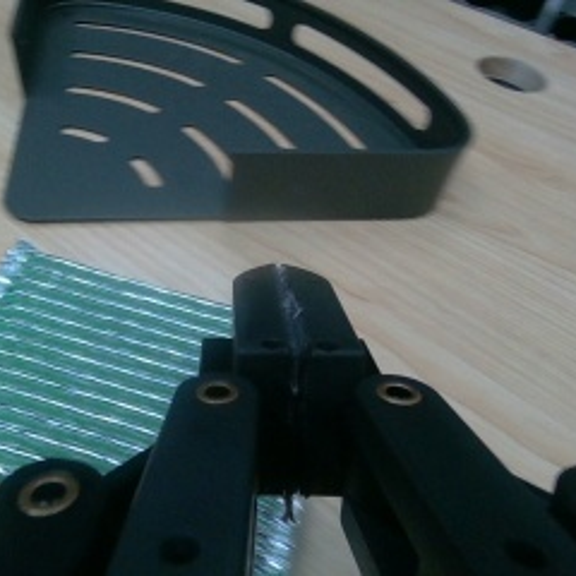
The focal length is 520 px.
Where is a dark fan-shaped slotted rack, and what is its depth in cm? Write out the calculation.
Position in the image: (195, 121)
Edge pixels: (25, 110), (457, 110)
Size in pixels = 457 - 25 = 432 px
True size ≈ 22.9 cm
Distance = focal length × true size / size in pixels = 520 × 22.9 / 432 = 27.6 cm
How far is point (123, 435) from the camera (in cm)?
17.0
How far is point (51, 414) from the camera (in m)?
0.173
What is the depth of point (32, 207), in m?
0.239
